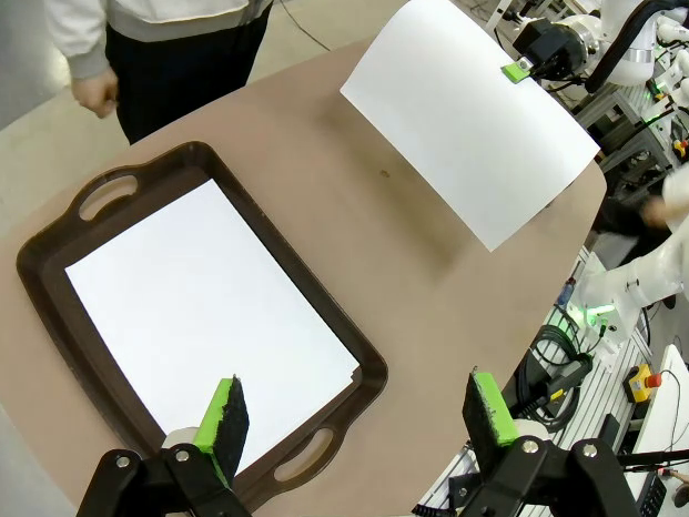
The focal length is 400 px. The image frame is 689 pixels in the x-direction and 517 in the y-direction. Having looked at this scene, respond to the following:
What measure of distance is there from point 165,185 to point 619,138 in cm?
294.9

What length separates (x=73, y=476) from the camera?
31.5 cm

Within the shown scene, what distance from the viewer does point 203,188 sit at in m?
0.48

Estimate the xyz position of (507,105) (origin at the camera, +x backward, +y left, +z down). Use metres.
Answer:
(-0.397, -0.179, -0.171)

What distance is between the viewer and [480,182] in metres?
0.44

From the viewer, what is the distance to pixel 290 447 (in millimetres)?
415

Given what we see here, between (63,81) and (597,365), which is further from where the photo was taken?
(63,81)

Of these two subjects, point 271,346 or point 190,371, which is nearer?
point 190,371

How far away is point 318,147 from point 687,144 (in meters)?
2.49

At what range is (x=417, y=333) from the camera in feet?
1.73

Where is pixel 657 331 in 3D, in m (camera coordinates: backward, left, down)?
(-2.344, -2.376, 0.530)

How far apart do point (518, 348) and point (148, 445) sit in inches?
21.35

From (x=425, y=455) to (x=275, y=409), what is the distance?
0.21m

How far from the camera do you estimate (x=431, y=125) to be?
454mm

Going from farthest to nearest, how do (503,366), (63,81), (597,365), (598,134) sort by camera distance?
(598,134) > (63,81) > (597,365) > (503,366)

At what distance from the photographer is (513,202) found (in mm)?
427

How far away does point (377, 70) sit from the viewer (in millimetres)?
463

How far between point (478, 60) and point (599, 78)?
0.20 metres

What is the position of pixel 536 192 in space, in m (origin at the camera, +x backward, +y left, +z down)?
(-0.407, -0.213, -0.075)

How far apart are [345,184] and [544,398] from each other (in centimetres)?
57.5

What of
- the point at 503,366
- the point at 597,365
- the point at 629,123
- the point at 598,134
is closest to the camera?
the point at 503,366

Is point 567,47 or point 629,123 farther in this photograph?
point 629,123

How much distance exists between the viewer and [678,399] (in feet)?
2.92
